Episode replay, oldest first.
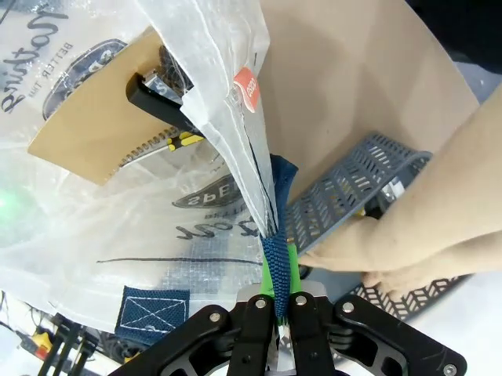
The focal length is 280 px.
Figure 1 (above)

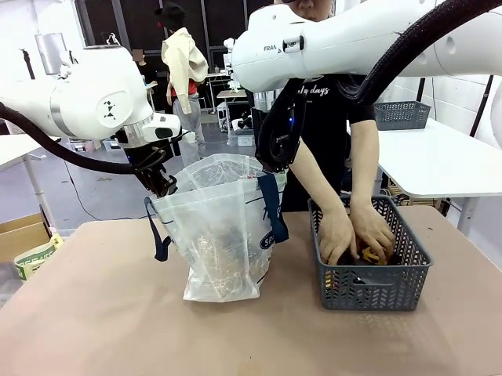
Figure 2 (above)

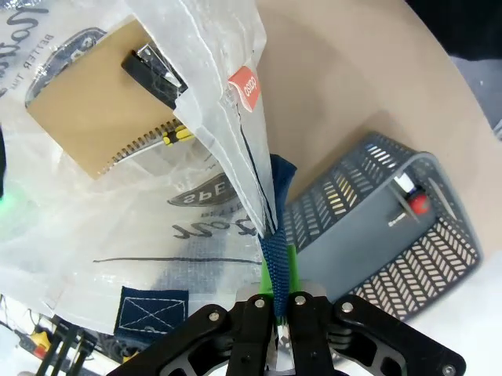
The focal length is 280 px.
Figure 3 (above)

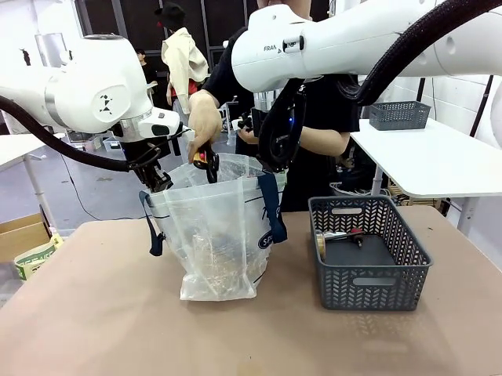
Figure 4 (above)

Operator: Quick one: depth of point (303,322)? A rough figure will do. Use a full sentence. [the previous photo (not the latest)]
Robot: Seen from the camera, point (303,322) lies at a depth of 3 inches.
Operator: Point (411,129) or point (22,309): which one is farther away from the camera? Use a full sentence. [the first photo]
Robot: Of the pair point (411,129) and point (22,309), the one farther out is point (22,309).
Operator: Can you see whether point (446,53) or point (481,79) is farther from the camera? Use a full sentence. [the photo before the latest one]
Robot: Measured from the camera, the farther of point (446,53) and point (481,79) is point (481,79).
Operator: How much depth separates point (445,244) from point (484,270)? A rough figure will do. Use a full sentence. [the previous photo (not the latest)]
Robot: Point (484,270) is more remote from the camera than point (445,244) by 4 inches.
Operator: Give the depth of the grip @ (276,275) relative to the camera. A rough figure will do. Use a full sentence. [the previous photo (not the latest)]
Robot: In camera coordinates, the grip @ (276,275) has a depth of 4 inches.
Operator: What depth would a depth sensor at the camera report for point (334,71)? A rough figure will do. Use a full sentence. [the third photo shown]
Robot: The distance from the camera to point (334,71) is 12 inches.
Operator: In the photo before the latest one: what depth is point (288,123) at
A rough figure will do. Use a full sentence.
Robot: The camera is separated from point (288,123) by 14 inches.
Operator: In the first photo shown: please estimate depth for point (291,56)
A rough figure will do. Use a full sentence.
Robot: Point (291,56) appears at a camera distance of 12 inches.
